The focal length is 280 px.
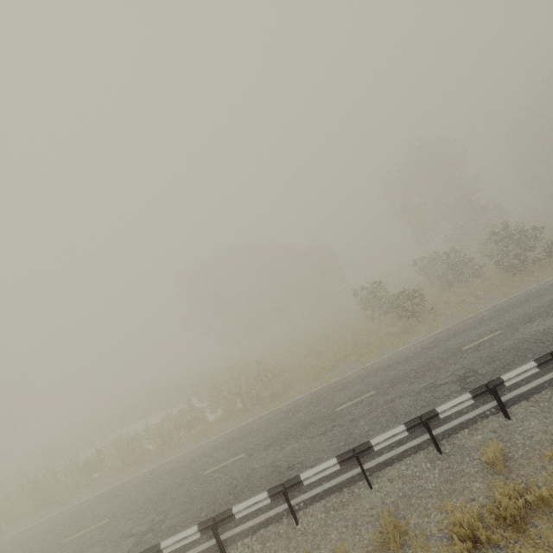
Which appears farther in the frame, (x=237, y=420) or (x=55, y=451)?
(x=55, y=451)

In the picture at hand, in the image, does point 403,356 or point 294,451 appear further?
point 403,356

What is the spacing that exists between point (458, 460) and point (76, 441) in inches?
1361

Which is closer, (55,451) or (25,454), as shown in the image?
(55,451)

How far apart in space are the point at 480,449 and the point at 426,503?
5.54 ft

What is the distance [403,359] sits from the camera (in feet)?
43.9

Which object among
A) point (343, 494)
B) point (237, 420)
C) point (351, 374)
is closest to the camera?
point (343, 494)

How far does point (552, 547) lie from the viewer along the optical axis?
4383mm

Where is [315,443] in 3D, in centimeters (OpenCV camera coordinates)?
(137, 582, 962)

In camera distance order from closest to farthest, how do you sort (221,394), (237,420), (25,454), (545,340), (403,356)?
1. (545,340)
2. (403,356)
3. (237,420)
4. (221,394)
5. (25,454)

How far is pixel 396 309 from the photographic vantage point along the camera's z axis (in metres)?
20.8

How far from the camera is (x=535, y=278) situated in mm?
16969

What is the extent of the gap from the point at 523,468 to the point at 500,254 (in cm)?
1770

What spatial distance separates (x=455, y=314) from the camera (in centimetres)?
1683

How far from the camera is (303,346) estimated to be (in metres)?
26.6

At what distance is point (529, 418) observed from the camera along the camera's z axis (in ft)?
22.9
